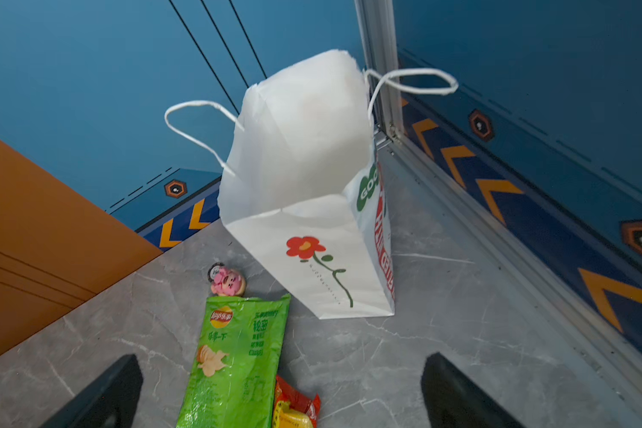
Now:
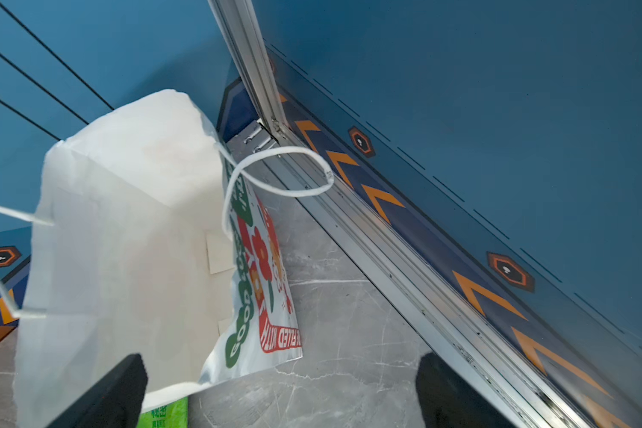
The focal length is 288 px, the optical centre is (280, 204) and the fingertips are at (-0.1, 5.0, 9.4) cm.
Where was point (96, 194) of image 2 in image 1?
[263, 129]
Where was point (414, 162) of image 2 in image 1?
[536, 130]
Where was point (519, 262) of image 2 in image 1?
out of view
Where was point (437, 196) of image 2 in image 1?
[561, 164]
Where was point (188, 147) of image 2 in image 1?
[330, 106]
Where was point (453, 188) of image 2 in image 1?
[579, 147]
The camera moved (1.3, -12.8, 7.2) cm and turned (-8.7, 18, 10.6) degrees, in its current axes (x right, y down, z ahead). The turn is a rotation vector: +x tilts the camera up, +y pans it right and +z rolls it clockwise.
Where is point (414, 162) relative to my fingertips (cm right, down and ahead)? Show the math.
Match in image 1: (536, 130)
Lens distortion: small
Without the rotation = (536, 130) rotated by (8.7, -18, -10.6) degrees = (397, 67)
Shift in y = 67 − 162 = -95 px
Pixels from centre = 67 − 204 = -137 px
Depth = (focal length × move down − pixels from centre × move ahead) / shift = (288 × (-12.8) − (-137) × 7.2) / (-95) = (-3686.4 − (-986.4)) / (-95) = -2700 / (-95) = 28.4 cm
Right of the camera ≈ 13.3 cm
Down from the camera ≈ -3.8 cm
From the fingertips = (right, down, depth) − fingertips = (13.3, -3.8, 28.4) − (-0.1, 5.0, 9.4) = (13.4, -8.8, 19.0) cm
Would the fingertips close on that exact spot? no
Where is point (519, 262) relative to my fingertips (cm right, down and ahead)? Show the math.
Match in image 1: out of view, so can't triangulate
Estimated depth ≈ 25.5 cm
Right of the camera ≈ 21.3 cm
Down from the camera ≈ 4.9 cm
From the fingertips = (right, down, depth) − fingertips = (21.3, 4.9, 25.5) − (-0.1, 5.0, 9.4) = (21.4, -0.1, 16.1) cm
Would the fingertips close on that exact spot? no
